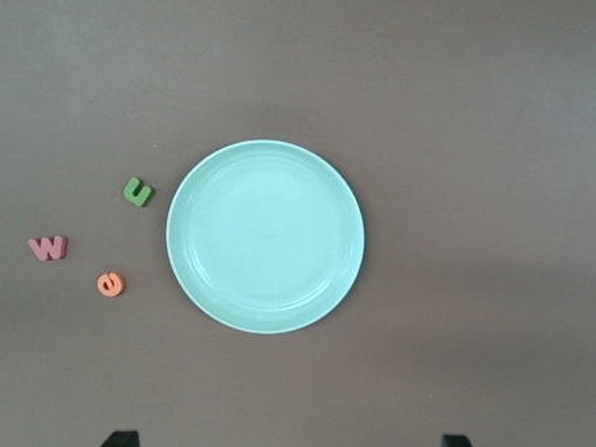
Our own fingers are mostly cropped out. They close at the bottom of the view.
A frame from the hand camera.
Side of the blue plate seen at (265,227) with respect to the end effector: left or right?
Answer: left
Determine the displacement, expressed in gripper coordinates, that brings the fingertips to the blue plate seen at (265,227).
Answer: 5.2 cm to the left, then 4.9 cm up, then 38.0 cm forward
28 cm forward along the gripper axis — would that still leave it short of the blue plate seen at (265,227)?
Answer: Yes
